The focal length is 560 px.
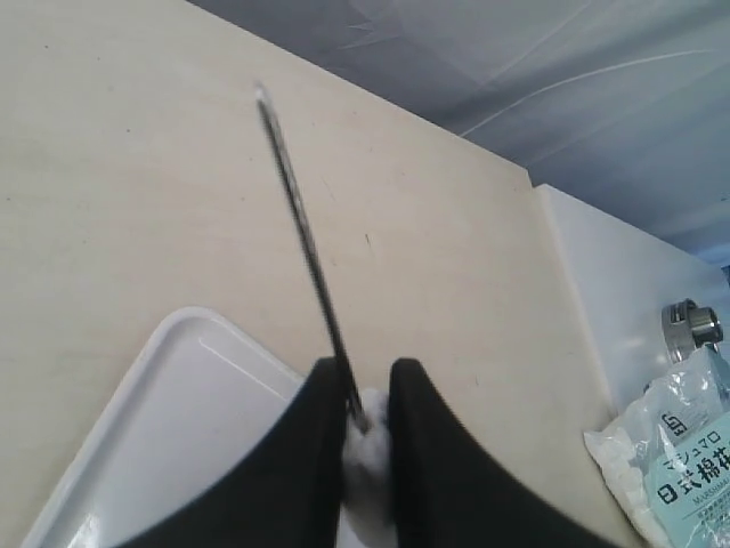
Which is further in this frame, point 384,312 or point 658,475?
point 658,475

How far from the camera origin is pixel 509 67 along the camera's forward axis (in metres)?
0.791

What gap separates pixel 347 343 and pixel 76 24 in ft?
0.944

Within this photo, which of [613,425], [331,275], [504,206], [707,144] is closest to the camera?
[331,275]

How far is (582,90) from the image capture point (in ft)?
2.849

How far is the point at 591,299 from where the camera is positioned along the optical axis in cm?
87.8

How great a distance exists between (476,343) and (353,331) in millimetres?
191

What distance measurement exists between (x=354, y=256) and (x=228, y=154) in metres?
0.138

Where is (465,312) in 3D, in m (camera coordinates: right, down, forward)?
(0.109, 0.068, 0.599)

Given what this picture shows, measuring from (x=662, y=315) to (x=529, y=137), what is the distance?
50.4 cm

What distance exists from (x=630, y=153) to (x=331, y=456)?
1142 millimetres

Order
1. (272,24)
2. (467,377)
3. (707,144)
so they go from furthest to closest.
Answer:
(707,144)
(272,24)
(467,377)

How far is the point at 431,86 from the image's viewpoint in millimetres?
796

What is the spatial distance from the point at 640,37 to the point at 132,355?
77.2 centimetres

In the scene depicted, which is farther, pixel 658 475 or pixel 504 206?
pixel 504 206

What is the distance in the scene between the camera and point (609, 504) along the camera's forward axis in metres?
0.681

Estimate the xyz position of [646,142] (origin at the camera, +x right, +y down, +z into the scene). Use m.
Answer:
(0.525, -0.198, 1.053)

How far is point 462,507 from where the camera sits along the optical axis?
0.066 meters

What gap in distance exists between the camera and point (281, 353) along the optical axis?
38.7 cm

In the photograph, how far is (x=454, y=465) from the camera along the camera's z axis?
0.252ft

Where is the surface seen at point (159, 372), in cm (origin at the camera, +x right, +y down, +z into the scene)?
(-11.4, 6.9, 31.3)

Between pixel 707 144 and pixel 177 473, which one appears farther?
pixel 707 144

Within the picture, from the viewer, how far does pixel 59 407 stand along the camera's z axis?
0.273m
